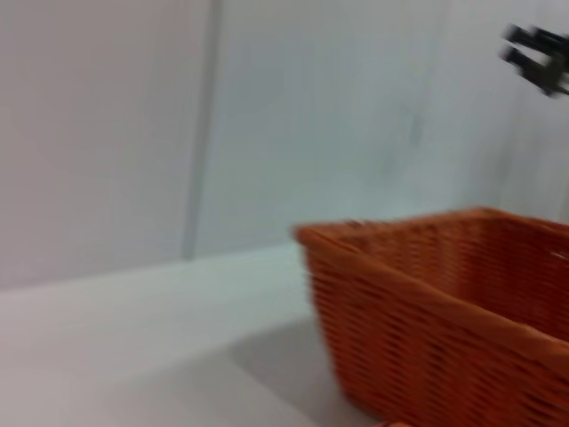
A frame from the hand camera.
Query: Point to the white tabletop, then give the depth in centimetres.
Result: <133, 348>, 38.4 centimeters
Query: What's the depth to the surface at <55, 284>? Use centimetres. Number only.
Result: 45.3
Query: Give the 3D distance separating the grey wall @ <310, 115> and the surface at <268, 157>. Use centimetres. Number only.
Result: 7.1
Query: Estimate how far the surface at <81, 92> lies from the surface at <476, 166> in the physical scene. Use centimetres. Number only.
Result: 72.7
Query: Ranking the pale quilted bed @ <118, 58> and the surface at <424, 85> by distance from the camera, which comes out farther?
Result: no pale quilted bed in view
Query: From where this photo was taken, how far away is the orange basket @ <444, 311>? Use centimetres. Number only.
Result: 26.6
